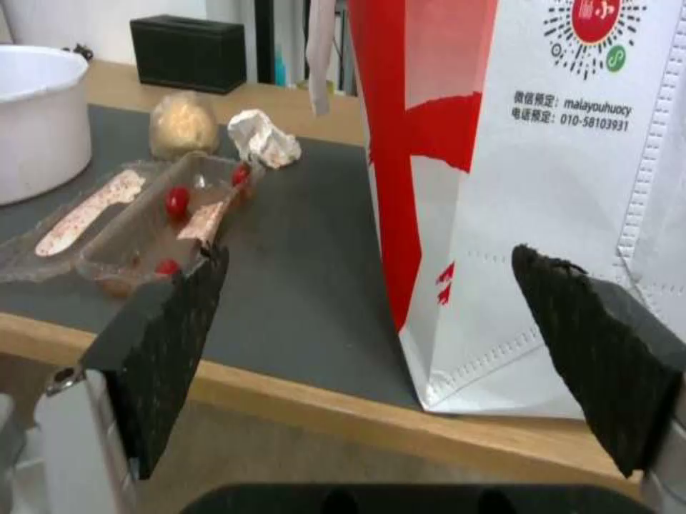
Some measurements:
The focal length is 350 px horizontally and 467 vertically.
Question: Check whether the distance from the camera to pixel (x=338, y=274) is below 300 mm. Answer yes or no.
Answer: No.

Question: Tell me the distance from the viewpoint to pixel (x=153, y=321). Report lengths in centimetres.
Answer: 8.5 cm.

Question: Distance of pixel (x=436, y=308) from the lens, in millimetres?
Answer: 226 mm.

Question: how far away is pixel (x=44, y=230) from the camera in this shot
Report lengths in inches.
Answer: 14.0 in.

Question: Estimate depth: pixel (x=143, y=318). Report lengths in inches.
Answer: 3.3 in.

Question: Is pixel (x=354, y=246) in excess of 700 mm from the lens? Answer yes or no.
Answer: No.

